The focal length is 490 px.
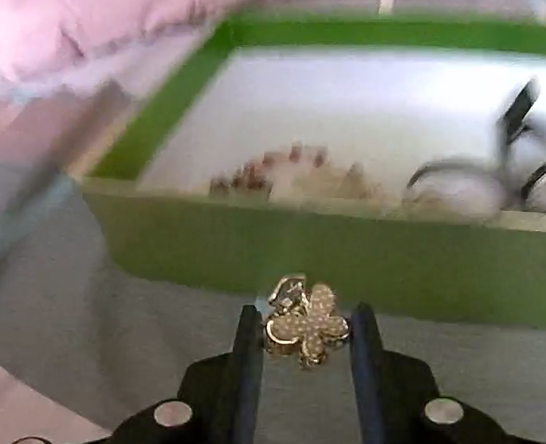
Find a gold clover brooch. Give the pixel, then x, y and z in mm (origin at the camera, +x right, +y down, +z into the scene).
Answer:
(308, 332), at (8, 27, 119)

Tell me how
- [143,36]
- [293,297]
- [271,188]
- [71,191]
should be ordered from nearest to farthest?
[293,297] < [271,188] < [71,191] < [143,36]

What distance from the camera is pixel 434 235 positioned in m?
0.183

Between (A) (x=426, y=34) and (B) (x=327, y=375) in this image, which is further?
(A) (x=426, y=34)

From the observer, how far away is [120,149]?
10.59 inches

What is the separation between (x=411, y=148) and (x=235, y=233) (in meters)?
0.155

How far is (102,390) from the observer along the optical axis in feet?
0.750

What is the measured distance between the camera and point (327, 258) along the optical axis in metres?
0.215

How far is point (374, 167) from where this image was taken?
310 mm

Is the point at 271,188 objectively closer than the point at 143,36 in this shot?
Yes

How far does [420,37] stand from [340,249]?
20.2cm

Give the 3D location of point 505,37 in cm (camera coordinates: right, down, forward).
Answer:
(16.2, -12.9, 30.0)

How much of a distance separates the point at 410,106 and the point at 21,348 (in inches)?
12.19

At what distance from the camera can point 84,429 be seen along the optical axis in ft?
0.702

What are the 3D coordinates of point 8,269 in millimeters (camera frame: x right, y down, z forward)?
(-182, 35, 302)

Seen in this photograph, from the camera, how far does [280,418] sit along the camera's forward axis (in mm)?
206

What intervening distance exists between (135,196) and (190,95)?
13.4 cm

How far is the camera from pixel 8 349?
256mm
